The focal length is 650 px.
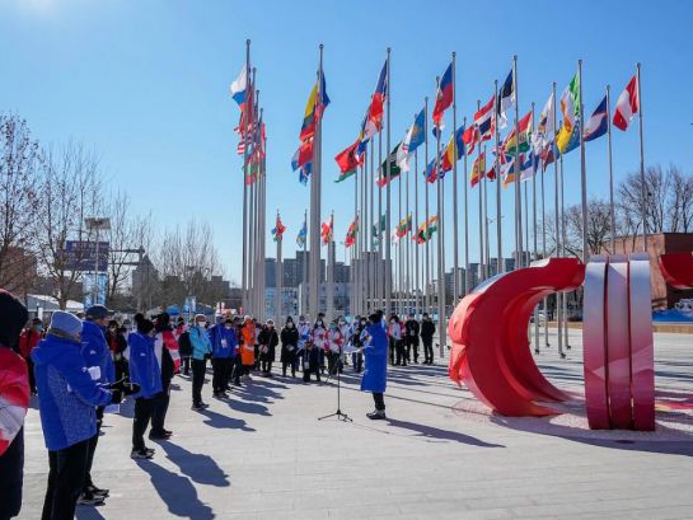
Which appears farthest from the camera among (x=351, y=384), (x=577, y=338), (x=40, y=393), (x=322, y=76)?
(x=577, y=338)

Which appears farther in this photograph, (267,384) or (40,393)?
(267,384)

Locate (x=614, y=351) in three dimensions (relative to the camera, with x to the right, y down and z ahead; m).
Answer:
(4.01, 1.37, 9.41)

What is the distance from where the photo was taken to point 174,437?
9.91 metres

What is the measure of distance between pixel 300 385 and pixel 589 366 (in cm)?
928

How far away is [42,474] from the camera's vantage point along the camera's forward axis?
25.6 ft

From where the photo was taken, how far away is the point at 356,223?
1430 inches

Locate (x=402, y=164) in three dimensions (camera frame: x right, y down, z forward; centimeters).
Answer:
(205, -348, 2346)

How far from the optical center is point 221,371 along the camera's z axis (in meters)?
15.0

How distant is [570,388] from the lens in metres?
15.0

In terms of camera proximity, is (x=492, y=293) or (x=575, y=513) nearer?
(x=575, y=513)

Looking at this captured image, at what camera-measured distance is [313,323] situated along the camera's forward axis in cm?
1994

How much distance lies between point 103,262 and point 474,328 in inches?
906

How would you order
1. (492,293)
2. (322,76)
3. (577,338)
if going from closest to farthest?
(492,293) → (322,76) → (577,338)

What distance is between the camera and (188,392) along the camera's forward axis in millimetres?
16304

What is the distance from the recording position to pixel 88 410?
5.49 metres

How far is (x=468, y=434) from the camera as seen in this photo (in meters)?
9.68

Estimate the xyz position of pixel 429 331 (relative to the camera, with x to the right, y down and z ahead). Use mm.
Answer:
(2992, 2571, 23162)

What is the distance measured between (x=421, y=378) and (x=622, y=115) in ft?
34.9

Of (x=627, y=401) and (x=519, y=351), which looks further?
(x=519, y=351)

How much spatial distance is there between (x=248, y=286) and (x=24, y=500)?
65.5ft

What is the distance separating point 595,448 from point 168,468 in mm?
5507

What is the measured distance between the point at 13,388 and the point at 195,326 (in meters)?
9.50
